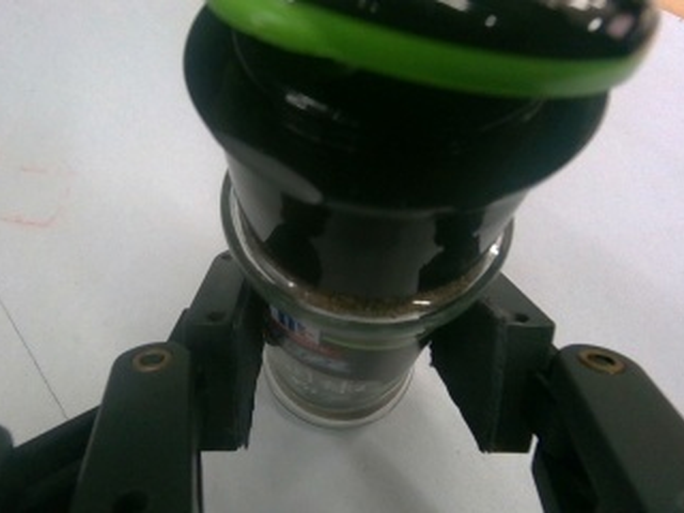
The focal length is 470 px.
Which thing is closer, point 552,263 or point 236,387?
point 236,387

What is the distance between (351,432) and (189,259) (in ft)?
0.240

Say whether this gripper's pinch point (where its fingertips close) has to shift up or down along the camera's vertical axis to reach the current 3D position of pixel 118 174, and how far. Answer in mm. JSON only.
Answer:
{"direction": "up", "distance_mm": 36}

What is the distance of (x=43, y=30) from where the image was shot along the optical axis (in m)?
0.201

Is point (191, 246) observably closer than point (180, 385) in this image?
No

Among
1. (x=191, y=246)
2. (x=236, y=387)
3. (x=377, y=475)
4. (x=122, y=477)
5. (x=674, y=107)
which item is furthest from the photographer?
(x=674, y=107)

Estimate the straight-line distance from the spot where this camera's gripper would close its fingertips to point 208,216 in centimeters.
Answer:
6.6

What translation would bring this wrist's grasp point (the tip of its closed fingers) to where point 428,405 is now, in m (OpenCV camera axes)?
(0.024, 0.035, 0.018)

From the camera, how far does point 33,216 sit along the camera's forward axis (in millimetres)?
152

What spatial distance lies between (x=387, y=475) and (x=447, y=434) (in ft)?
0.064

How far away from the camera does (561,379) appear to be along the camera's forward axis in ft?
0.220

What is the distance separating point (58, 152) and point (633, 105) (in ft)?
0.746

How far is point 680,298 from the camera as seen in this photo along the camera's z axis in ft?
0.501

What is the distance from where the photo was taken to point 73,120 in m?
0.175

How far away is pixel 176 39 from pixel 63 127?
0.065 meters

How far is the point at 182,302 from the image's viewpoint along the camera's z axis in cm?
14.0

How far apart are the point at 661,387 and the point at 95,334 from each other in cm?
16.4

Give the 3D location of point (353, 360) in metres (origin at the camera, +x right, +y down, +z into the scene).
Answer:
(0.002, 0.015, 0.067)

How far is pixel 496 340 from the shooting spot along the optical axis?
73 mm

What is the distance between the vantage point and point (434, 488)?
4.72 inches

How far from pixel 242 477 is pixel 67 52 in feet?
0.629

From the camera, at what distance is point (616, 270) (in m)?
0.157

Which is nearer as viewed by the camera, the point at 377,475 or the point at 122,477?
the point at 122,477

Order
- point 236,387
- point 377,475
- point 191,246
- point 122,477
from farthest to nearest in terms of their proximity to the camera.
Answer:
point 191,246 > point 377,475 > point 236,387 > point 122,477

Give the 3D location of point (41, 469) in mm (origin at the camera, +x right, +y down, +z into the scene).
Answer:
(-37, 27, 55)

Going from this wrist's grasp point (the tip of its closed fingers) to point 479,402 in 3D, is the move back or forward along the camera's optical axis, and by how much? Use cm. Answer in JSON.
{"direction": "back", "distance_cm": 3.4}

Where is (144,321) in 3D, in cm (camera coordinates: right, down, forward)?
(-6.0, 2.0, 13.6)
